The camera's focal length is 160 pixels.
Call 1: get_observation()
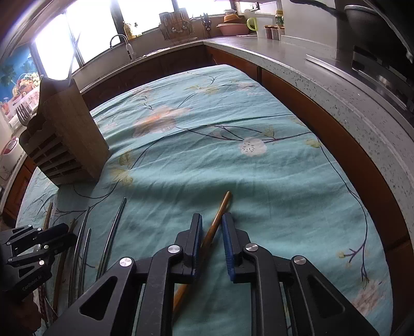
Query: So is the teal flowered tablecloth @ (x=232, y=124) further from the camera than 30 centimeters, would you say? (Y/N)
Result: N.
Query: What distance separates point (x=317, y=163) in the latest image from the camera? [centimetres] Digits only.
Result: 14.0
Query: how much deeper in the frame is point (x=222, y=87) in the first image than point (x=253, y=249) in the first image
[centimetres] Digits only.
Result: 20.3
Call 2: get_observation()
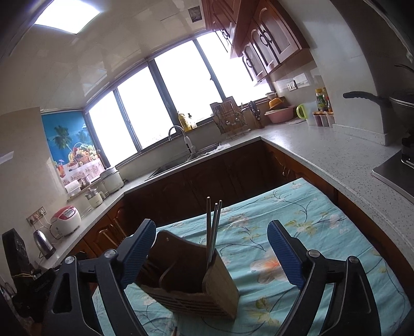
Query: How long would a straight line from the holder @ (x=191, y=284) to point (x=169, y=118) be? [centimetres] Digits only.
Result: 200.0
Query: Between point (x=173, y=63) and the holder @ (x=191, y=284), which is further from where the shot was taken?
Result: point (x=173, y=63)
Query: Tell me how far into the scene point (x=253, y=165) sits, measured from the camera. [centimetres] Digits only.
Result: 131.3
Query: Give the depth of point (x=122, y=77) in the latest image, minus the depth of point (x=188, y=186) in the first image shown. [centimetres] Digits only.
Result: 150.3
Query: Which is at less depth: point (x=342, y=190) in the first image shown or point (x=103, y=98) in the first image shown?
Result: point (x=342, y=190) in the first image shown
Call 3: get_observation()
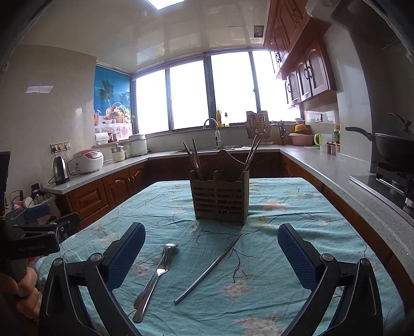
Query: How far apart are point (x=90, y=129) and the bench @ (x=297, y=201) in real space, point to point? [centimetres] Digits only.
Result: 204.0
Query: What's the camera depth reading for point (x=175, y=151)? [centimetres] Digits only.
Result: 220.0
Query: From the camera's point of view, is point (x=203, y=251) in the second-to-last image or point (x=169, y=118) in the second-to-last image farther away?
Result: point (x=169, y=118) in the second-to-last image
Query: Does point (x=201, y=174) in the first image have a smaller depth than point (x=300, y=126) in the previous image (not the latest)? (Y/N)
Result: Y.
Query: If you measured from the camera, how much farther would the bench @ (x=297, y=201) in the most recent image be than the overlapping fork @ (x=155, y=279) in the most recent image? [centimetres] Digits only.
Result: 23.2
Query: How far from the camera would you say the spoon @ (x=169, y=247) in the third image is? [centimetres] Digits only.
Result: 31.3
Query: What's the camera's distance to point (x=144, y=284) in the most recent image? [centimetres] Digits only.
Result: 22.0
